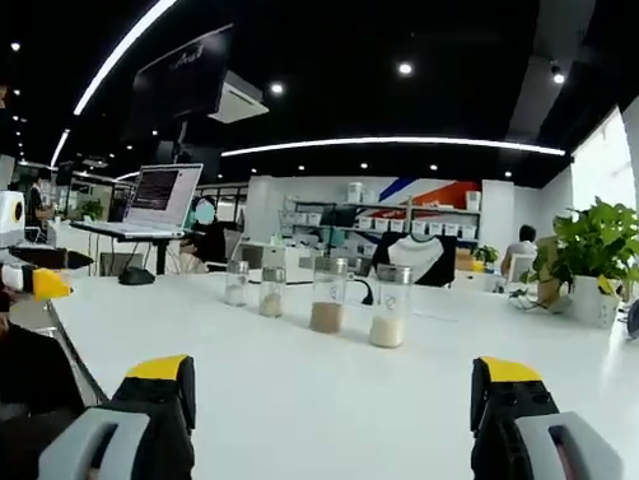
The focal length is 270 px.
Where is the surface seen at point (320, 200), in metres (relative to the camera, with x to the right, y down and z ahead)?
(0.010, -0.850, 5.750)

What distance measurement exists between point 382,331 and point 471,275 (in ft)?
8.394

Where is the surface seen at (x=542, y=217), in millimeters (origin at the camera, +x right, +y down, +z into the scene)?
(4251, -444, 3809)

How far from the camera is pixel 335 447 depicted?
149 mm

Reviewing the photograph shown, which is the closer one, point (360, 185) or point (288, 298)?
point (288, 298)

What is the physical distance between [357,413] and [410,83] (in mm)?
3441

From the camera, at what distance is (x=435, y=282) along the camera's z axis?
3.756 ft

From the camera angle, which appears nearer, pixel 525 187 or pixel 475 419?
pixel 475 419

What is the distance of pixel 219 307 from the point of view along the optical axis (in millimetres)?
474

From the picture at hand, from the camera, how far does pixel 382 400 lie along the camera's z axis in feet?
0.721

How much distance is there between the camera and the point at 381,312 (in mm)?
369

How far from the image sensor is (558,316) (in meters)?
0.531

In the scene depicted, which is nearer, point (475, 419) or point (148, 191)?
point (475, 419)

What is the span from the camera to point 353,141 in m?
3.937

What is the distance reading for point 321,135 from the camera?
462.5 cm

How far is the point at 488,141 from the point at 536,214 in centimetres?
220.3

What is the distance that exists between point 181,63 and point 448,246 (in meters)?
1.386

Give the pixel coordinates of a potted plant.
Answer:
[593, 261]
